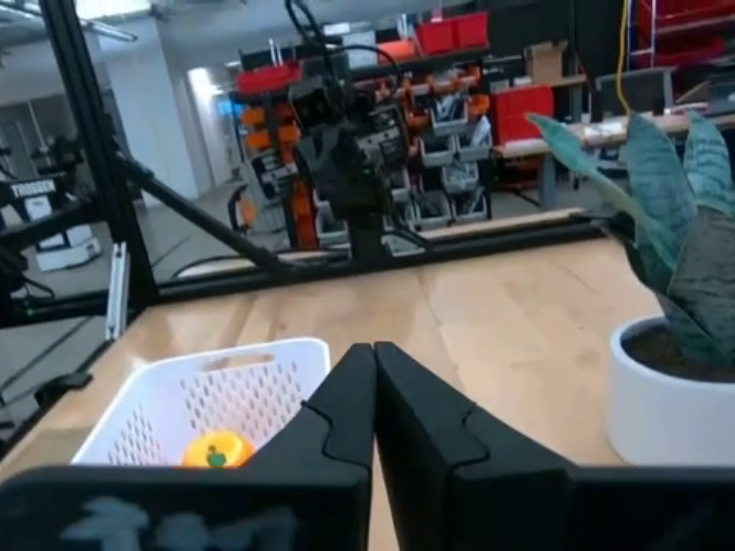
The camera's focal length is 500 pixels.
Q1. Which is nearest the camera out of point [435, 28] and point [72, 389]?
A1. point [72, 389]

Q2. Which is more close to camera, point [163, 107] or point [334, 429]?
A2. point [334, 429]

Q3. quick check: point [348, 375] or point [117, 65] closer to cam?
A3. point [348, 375]

